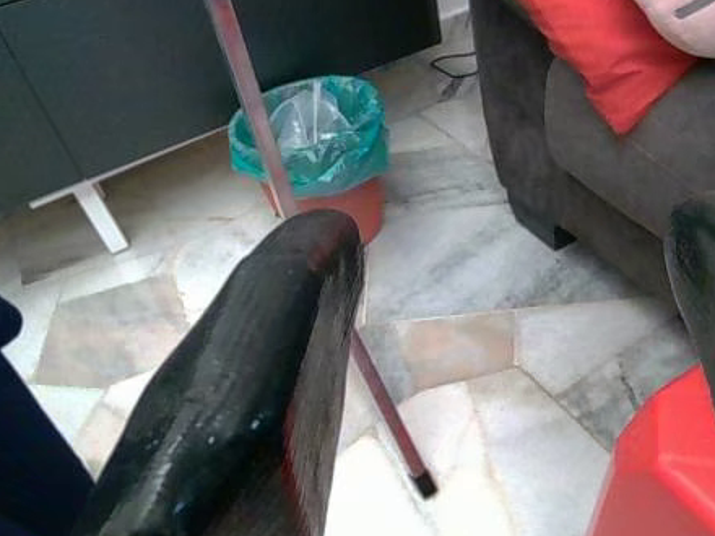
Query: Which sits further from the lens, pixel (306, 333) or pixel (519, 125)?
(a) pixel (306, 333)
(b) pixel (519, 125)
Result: (b) pixel (519, 125)
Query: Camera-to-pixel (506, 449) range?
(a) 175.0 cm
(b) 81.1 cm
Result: (b) 81.1 cm
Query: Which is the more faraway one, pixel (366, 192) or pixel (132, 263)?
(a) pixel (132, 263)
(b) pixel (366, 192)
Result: (a) pixel (132, 263)
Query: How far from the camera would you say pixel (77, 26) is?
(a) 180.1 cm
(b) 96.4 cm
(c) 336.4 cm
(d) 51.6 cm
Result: (b) 96.4 cm
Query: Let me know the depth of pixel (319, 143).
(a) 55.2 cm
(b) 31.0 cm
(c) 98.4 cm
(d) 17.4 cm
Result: (c) 98.4 cm
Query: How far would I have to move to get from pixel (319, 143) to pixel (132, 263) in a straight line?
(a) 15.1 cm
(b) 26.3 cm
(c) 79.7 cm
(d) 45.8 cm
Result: (d) 45.8 cm
